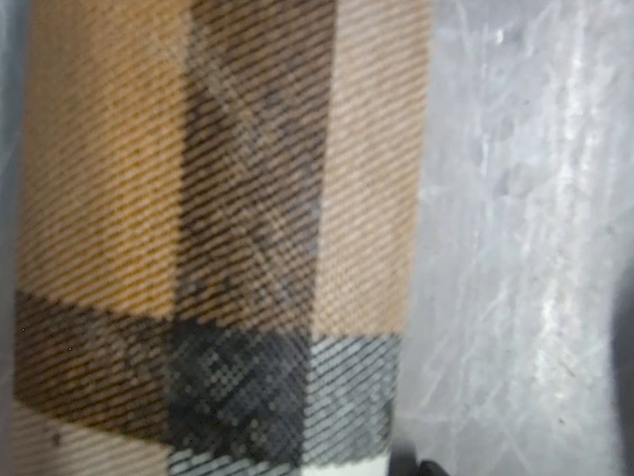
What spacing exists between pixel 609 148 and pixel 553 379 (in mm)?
45

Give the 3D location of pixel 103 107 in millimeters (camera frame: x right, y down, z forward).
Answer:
(-32, -18, 59)

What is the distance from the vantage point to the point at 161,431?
2.45 inches

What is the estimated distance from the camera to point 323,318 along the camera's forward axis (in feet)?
0.220

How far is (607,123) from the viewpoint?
9.7 centimetres

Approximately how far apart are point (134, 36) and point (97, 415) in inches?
2.12

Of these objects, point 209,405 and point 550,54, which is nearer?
point 209,405

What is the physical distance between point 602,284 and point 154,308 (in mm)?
90

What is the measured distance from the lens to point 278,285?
0.209 ft

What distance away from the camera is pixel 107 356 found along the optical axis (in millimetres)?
62

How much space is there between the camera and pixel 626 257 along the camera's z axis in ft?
0.330

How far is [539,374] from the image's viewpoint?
102mm

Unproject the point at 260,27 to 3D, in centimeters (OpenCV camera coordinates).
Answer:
(-0.8, -2.8, 6.0)

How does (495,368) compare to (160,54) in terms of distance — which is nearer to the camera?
(160,54)

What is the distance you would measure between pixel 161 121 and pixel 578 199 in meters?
0.083

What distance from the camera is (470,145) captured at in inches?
3.73

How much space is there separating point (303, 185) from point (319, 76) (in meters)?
0.015

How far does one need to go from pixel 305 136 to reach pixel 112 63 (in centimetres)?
3.0

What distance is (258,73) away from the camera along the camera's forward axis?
0.197 feet

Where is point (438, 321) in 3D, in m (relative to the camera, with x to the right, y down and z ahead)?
(0.025, 0.017, 0.099)
